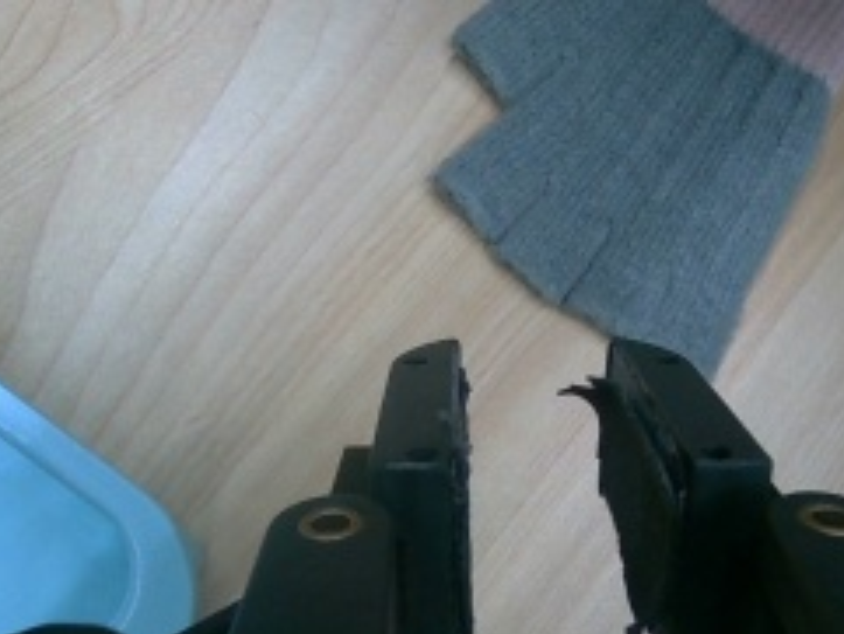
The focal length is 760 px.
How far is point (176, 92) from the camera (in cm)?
20.3
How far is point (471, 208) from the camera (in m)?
0.21
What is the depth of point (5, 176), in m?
0.19
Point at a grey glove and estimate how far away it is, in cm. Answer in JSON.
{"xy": [653, 166], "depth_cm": 22.2}
